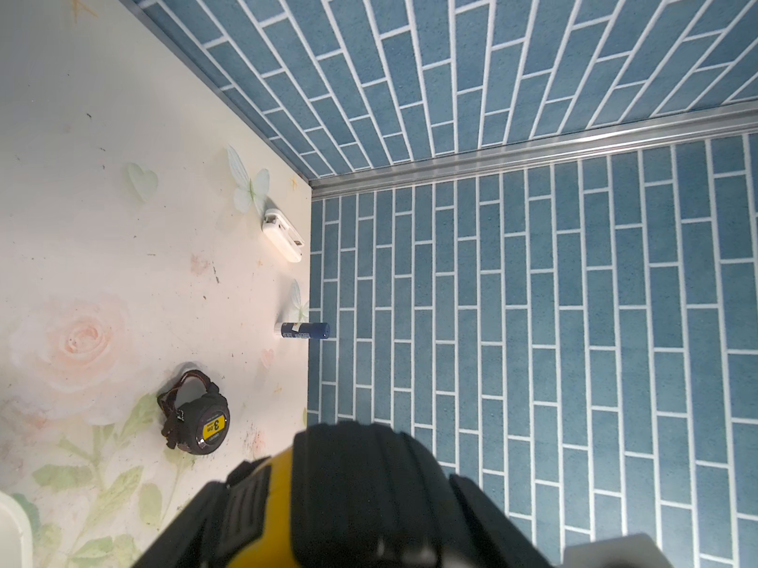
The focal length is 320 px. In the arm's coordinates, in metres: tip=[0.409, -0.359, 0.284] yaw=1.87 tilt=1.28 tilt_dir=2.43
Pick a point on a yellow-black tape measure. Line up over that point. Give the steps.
Yellow-black tape measure: pixel (281, 492)
Spot straight below the gripper: (252, 470)
Gap right in the picture ≈ -0.025 m (measured in the arm's xy plane; from this camera angle, the point appears right of the landing spot)
Gap up in the picture ≈ 0.008 m (measured in the arm's xy plane; from this camera angle, the point appears below the landing spot)
Picture right, in the arm's axes = (cos(yaw), sin(yaw)) = (cos(1.87), sin(1.87)) = (-0.295, 0.956)
Picture up, in the arm's axes = (-sin(yaw), cos(yaw)) = (-0.956, -0.295)
Move = gap right * picture right + gap up * picture up = -0.025 * (-0.295, 0.956) + 0.008 * (-0.956, -0.295) = (0.000, -0.026) m
Goal = tip + move = (0.409, -0.359) + (0.000, -0.026) = (0.409, -0.385) m
Length of the move = sqrt(0.000^2 + (-0.026)^2) = 0.026 m
Already lined up (within 0.02 m)? 0.026 >= 0.02, so no
